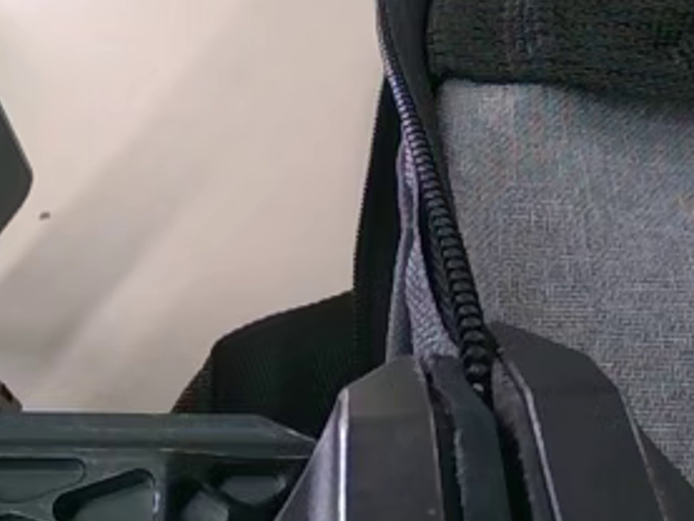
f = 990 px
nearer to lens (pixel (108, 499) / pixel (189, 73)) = Pixel (108, 499)
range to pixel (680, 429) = 0.101 m
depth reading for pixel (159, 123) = 0.285 m
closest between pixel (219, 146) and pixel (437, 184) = Pixel (437, 184)
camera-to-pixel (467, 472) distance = 0.070 m
